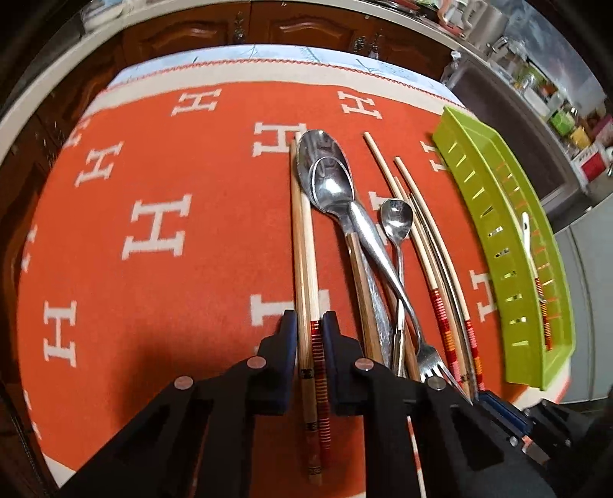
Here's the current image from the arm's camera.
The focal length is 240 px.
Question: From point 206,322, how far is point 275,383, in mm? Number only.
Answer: 66

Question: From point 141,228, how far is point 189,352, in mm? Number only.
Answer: 87

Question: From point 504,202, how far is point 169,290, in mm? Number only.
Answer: 259

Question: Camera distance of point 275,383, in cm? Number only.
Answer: 7.2

